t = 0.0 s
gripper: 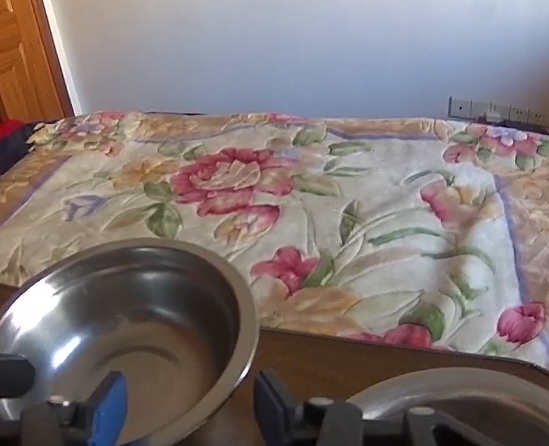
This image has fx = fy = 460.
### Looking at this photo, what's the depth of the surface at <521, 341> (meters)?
0.54 m

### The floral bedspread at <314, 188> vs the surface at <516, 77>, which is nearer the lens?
the floral bedspread at <314, 188>

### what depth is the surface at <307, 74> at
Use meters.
1.80 m

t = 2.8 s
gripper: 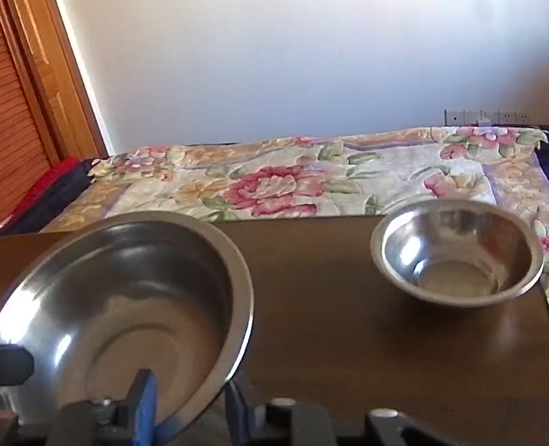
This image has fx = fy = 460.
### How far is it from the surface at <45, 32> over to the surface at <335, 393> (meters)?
2.30 m

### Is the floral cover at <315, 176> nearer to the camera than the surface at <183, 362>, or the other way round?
the surface at <183, 362>

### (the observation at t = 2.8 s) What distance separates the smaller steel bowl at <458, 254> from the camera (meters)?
0.34 m

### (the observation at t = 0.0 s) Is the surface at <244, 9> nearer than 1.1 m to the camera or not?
no

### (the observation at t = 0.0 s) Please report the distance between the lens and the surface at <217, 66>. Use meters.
1.87 m

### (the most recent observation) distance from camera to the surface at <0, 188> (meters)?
1.13 m

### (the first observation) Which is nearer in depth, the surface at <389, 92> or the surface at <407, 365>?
the surface at <407, 365>

